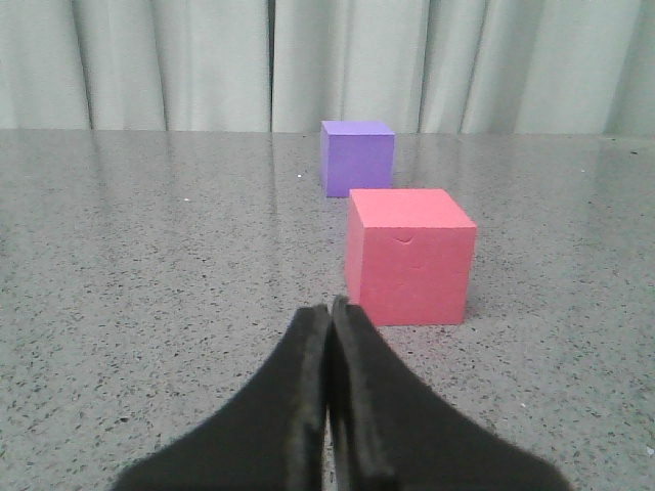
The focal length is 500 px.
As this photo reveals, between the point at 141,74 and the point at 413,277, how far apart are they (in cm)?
53.9

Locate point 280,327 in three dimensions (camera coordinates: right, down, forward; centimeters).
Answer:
(-2.6, 5.7, 27.4)

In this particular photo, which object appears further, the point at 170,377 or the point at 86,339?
the point at 86,339

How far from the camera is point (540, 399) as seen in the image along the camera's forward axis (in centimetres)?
23.0

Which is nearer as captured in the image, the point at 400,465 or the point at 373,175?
the point at 400,465

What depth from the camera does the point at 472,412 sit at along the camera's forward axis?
22.1cm

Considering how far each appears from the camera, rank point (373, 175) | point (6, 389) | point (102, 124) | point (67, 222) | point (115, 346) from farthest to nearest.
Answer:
point (102, 124)
point (373, 175)
point (67, 222)
point (115, 346)
point (6, 389)

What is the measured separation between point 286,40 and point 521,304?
1.590 ft

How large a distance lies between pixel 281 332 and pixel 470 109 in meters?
0.560

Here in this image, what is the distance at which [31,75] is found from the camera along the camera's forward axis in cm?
64.1

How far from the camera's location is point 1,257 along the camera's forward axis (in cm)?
34.0

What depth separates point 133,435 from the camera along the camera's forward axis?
204 mm

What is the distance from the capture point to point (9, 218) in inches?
15.74

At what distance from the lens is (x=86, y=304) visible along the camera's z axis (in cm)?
29.0

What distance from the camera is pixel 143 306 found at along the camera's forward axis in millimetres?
290

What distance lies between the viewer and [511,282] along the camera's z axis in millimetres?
328

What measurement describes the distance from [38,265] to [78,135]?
37.9 centimetres

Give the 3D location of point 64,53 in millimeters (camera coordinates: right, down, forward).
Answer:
(-331, -212, 636)

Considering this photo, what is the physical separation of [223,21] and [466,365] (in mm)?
555

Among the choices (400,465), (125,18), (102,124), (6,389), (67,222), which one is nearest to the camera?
(400,465)

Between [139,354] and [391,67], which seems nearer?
[139,354]

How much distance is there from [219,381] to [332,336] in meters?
0.141

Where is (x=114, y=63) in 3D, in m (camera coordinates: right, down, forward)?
(-0.277, -0.206, 0.654)
